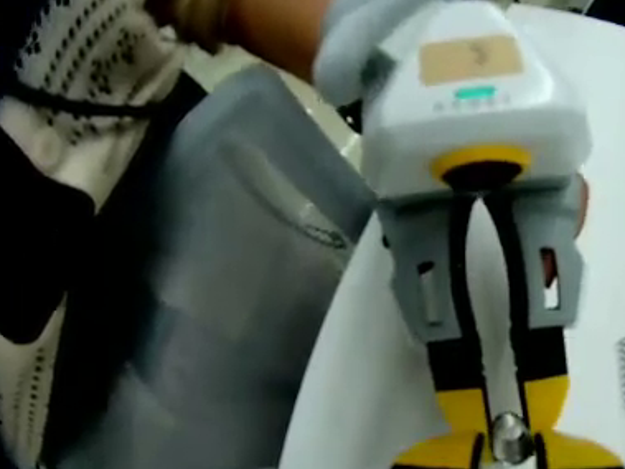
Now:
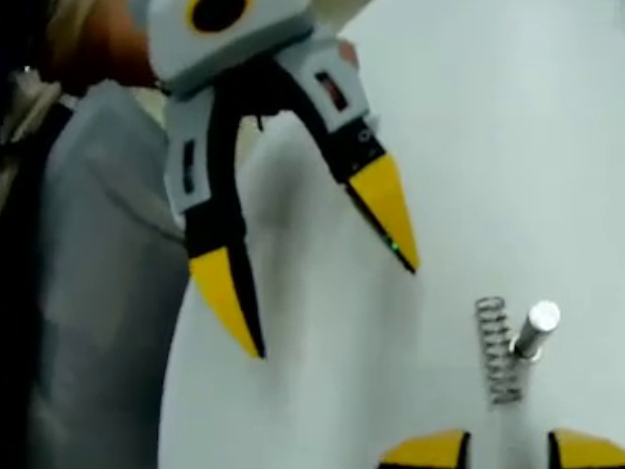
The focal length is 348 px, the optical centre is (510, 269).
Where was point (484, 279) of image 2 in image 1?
[624, 321]
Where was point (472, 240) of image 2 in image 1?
[616, 290]
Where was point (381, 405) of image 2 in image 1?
hidden
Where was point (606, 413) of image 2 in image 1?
out of view
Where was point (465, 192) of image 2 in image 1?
[609, 250]
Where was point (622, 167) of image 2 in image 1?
out of view
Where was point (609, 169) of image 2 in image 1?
out of view
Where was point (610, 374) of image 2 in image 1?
out of view
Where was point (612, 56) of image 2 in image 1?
out of view
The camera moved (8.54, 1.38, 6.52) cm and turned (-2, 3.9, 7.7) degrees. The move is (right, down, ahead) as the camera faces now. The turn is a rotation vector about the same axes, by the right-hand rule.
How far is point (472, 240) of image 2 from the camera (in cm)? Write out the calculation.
Match in image 1: (616, 290)
Lens distortion: small
Without the rotation = (616, 290) rotated by (2, -3.9, -7.7) degrees = (592, 265)
Parallax in x = 592 - 472 = 120 px
Pixels from centre = 592 - 510 = 82 px
Depth = (focal length * move right - pixels from centre * move ahead) / parallax = (348 * 8.54 - 82 * 6.52) / 120 = (2971.92 - 534.64) / 120 = 2437.28 / 120 = 20.3 cm
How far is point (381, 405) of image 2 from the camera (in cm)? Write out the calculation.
Match in image 1: hidden, so can't triangulate
Depth ≈ 15.3 cm
